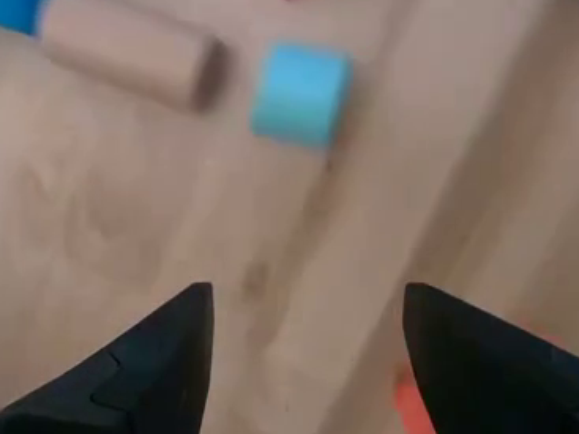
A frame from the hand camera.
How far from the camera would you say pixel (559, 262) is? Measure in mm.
205mm

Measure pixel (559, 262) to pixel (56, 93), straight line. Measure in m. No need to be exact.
0.21m

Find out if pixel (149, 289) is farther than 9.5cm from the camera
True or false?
true

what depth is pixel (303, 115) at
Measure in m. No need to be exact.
0.19m

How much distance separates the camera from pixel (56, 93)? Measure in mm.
208mm

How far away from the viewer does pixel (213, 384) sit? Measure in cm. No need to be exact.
23cm

